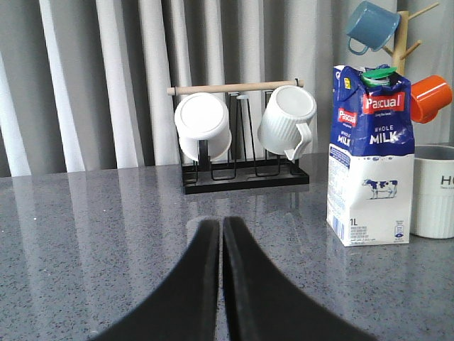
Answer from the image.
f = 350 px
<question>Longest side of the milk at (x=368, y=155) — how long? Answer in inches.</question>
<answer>7.7 in</answer>
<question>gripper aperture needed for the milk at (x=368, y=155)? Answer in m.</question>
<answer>0.100 m</answer>
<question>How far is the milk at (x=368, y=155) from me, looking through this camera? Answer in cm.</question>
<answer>36.8 cm</answer>
